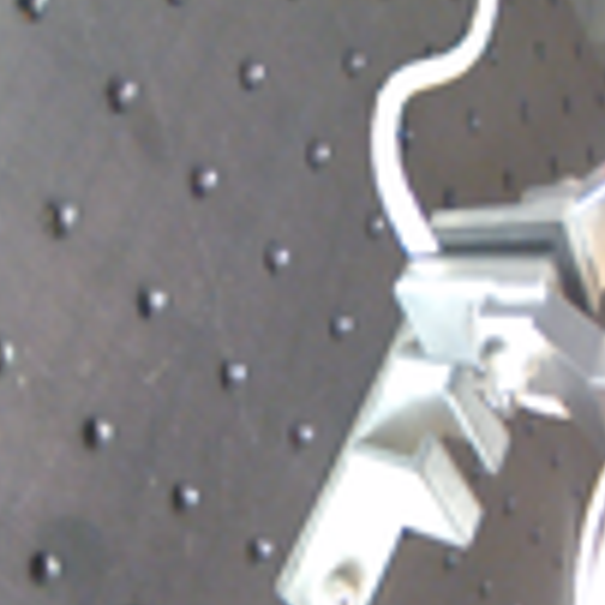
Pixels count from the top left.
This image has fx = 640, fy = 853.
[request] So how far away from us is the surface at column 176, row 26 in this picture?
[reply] 13.8 cm
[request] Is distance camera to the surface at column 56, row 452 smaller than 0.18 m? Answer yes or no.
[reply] yes
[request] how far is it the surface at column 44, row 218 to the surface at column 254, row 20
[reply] 6.4 cm
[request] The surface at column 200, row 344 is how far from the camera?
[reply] 14.4 cm
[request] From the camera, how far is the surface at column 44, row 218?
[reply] 12.2 cm
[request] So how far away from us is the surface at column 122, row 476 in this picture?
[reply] 13.2 cm
